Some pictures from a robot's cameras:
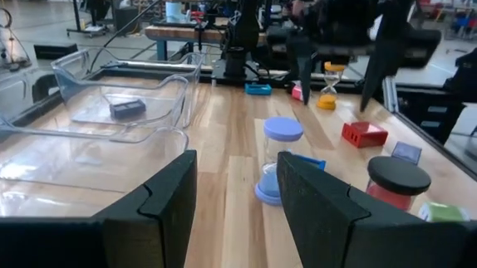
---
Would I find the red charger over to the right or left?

right

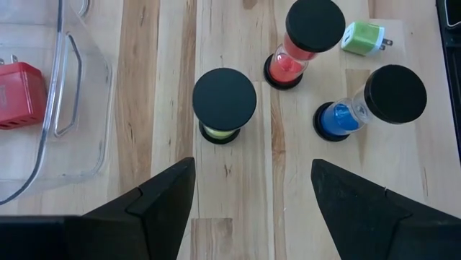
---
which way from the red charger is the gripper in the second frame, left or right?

right

